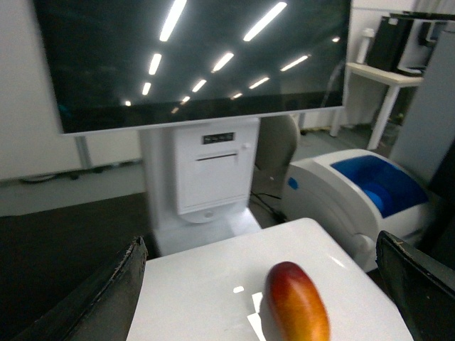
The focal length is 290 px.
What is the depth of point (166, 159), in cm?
39.7
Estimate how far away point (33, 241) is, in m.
0.50
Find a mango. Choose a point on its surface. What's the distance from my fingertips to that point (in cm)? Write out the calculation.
Where the fingertips would meet: at (259, 240), depth ≈ 10.0 cm
Mango: at (297, 306), depth ≈ 31.1 cm
Forward = object depth − fingertip depth = 31.1 − 10.0 = 21.1 cm
Right of the fingertips ≈ 6.0 cm
Down from the fingertips ≈ 12.1 cm
Distance = √(forward² + right² + down²) = √(21.1² + 6.0² + 12.1²) = 25.1 cm
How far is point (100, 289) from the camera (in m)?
0.07
